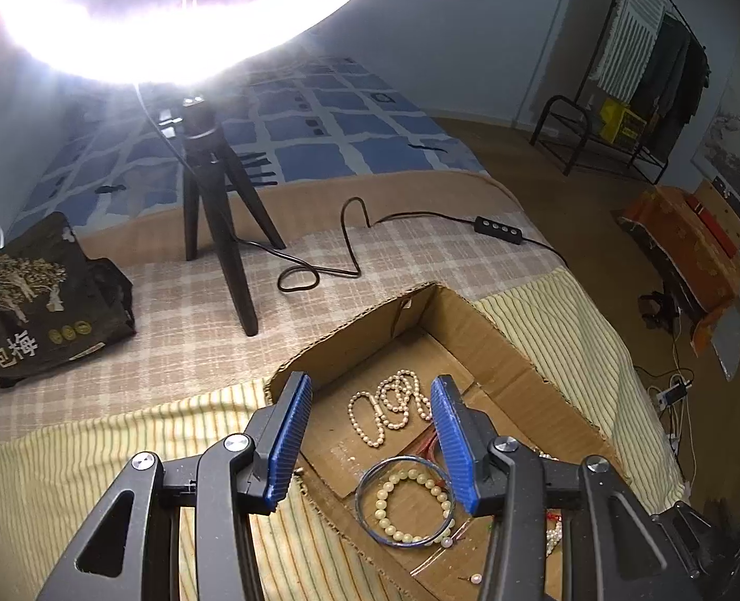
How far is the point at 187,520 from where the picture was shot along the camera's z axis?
171 millimetres

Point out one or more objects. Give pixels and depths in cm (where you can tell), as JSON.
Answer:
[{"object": "box", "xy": [483, 330], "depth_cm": 24.9}, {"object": "black tripod", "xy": [221, 220], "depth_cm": 22.5}, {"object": "dark printed bag", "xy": [37, 304]}, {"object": "clothes rack", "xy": [646, 73]}, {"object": "necklace", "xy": [394, 404]}]

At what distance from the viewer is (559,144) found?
1728mm

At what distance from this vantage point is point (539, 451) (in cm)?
23.6

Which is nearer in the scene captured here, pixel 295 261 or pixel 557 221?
pixel 295 261

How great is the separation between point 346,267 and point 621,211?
5.949 feet

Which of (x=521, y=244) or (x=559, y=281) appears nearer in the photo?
(x=559, y=281)

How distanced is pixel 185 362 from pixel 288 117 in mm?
578

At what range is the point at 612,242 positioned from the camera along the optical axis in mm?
1141

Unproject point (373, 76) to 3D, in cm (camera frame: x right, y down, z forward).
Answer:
(1.3, -76.3, 91.3)

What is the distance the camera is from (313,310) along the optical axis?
0.30m

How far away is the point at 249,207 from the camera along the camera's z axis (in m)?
0.28

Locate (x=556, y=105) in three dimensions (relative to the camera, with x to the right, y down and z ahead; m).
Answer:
(1.160, -1.209, 1.500)

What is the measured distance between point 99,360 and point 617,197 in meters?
2.28

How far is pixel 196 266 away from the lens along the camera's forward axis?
314mm

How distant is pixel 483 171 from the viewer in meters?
0.56

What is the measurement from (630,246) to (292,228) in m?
1.57

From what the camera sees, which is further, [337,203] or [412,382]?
[337,203]
